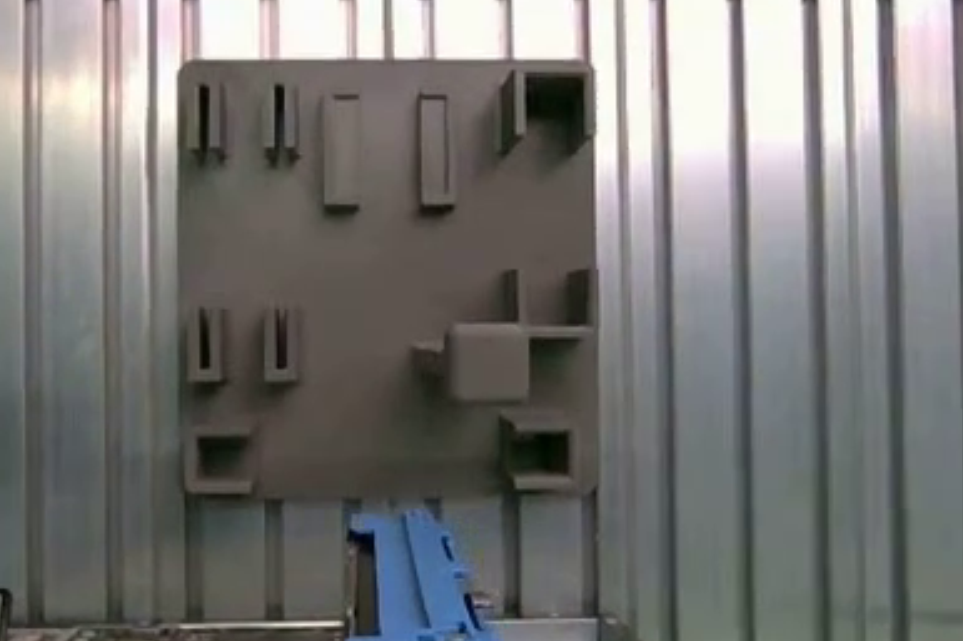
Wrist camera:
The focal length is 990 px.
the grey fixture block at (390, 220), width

19.9 centimeters

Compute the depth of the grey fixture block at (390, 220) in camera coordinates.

48.5 centimeters

